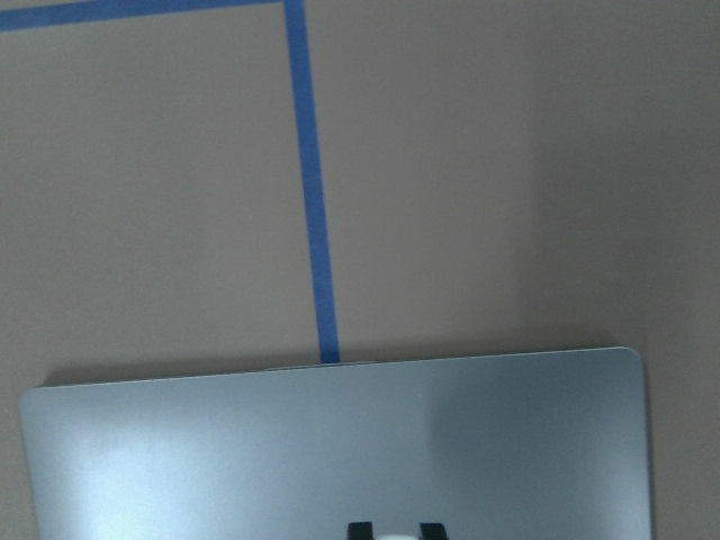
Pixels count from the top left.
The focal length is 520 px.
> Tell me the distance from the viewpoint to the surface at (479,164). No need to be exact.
Looks like 26 centimeters.
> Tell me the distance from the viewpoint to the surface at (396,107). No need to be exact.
Looks like 26 centimeters.
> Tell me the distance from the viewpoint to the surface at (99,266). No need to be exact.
Looks like 27 centimeters.
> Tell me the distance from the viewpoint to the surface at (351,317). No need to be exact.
Looks like 27 centimeters.
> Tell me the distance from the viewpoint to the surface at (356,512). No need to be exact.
Looks like 26 centimeters.
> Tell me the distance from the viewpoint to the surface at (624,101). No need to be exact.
Looks like 25 centimeters.
